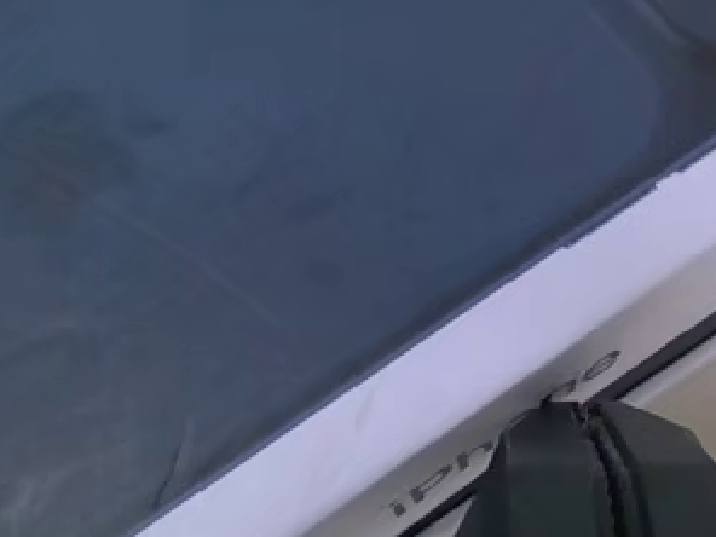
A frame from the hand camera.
Camera distance of pixel (622,528)?
A. 151 mm B. 69 mm C. 329 mm D. 32 mm
Answer: B.
Looking at this photo, what's the depth of pixel (105,214)?
A. 99 mm B. 455 mm C. 213 mm
Answer: A.
How far apart are pixel (680,231) and pixel (441,509) in real space, point to point?
A. 13 mm B. 40 mm C. 23 mm D. 70 mm
Answer: B.
the camera and pixel (441,509) less than 50 mm apart?
A. Yes B. No
Answer: B.
Tell me how far into the scene pixel (695,100) sits, measured from the camera.
A. 92 mm B. 131 mm C. 186 mm
Answer: A.
